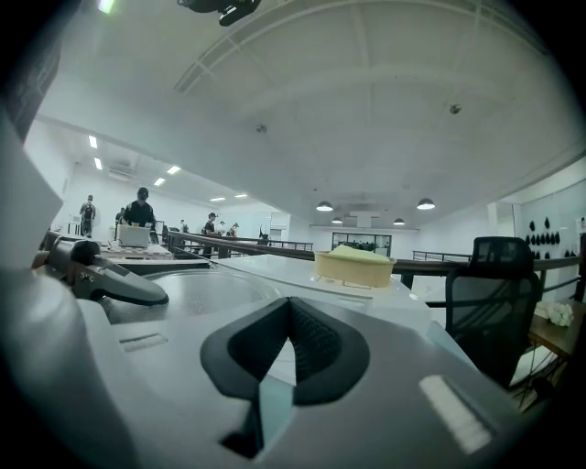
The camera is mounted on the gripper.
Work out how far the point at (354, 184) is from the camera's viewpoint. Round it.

4.0 meters

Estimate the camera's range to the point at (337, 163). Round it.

3.3 meters

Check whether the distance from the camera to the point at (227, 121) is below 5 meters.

yes

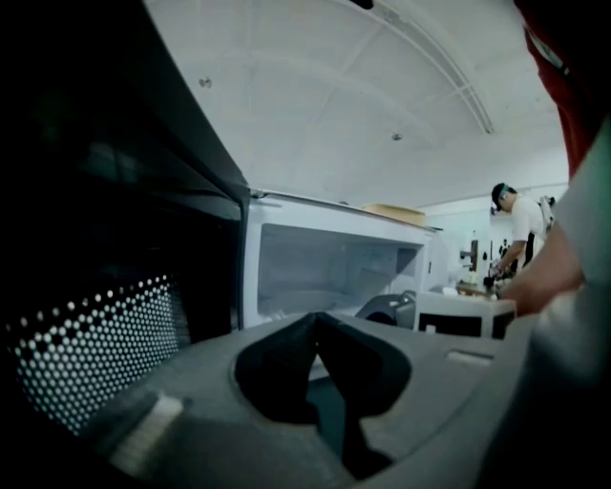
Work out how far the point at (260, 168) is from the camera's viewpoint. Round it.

3.7 meters

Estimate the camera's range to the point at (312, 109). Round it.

2.0 meters

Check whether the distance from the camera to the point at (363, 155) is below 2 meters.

no

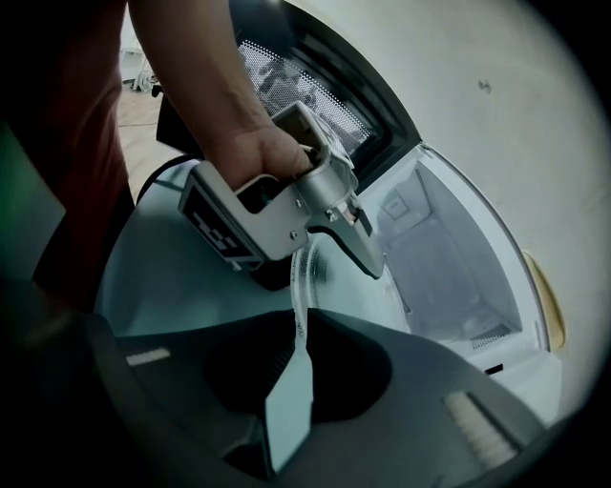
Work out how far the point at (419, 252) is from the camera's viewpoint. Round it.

0.4 meters

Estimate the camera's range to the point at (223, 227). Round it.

0.1 meters

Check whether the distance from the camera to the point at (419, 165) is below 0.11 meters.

no

